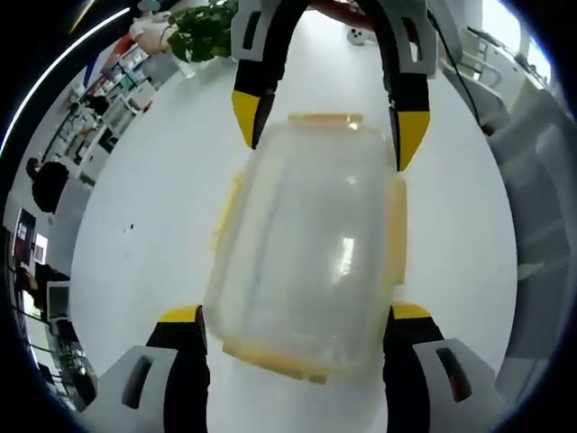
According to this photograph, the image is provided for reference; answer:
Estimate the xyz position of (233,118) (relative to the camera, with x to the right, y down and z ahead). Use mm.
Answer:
(-106, -172, 292)

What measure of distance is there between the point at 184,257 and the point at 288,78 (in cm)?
36.5

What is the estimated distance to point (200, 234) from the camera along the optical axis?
8.44 inches

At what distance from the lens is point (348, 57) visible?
314 mm

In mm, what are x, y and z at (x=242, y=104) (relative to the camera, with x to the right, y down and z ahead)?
(-36, -80, 115)

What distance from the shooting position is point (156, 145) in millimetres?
350

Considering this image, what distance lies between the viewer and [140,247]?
23.9 cm

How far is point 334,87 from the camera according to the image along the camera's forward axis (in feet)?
0.874

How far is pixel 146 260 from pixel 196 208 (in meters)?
0.125

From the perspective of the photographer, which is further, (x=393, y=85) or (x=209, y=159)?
(x=209, y=159)

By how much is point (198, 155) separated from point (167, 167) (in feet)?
0.273

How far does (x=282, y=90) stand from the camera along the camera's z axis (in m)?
0.294

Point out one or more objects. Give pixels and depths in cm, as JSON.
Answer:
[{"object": "white worktop", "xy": [144, 225], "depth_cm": 25.4}]

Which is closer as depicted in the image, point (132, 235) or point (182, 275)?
point (182, 275)

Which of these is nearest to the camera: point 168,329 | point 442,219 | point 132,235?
point 168,329

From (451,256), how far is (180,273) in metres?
0.303

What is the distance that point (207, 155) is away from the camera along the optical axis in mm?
269

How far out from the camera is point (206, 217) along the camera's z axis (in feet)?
0.727
